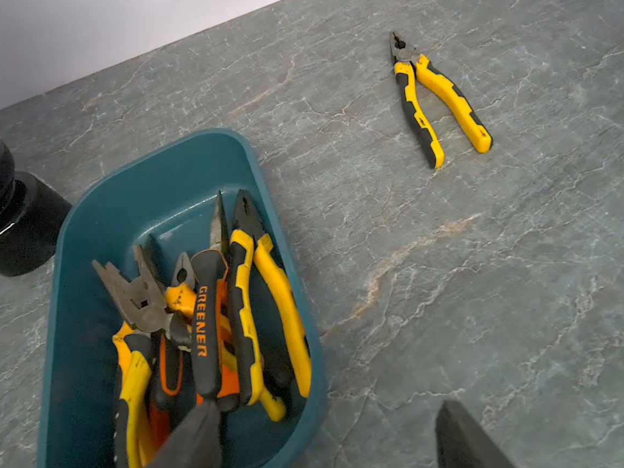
(1) If the dark teal storage box at <153, 198> were pushed directly toward the centre of the photo, which way would it move in the image, left or right?
Solution: Right.
(2) Which side edge of the image is the pliers at <414, 67> close to, left or right?
Solution: Right.
